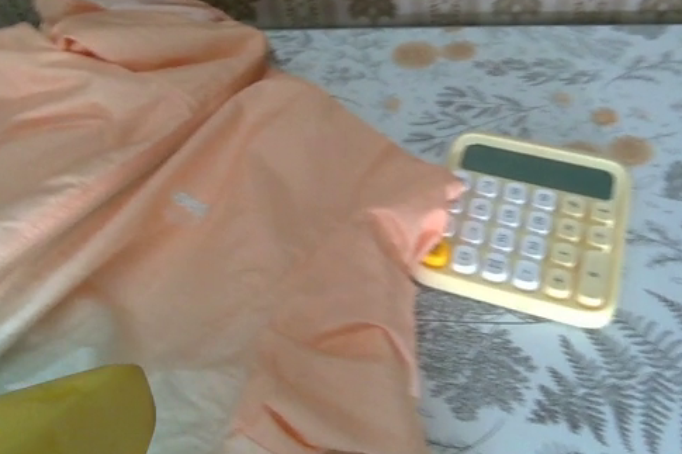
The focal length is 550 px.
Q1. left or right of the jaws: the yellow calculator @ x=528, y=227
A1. right

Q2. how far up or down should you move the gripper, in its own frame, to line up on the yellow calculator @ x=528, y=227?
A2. 0.097 metres down

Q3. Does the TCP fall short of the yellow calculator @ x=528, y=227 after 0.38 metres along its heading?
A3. no

